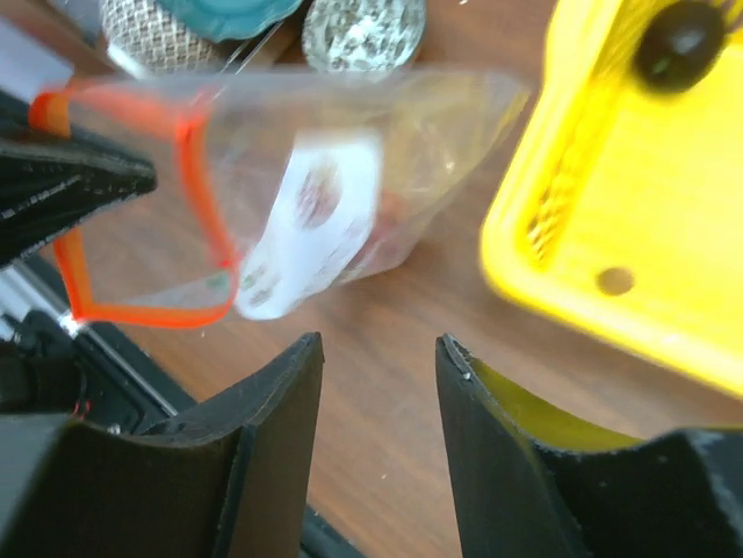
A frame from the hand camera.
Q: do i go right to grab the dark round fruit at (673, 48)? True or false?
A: True.
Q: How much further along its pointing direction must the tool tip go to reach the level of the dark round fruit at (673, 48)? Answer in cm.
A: 27.6
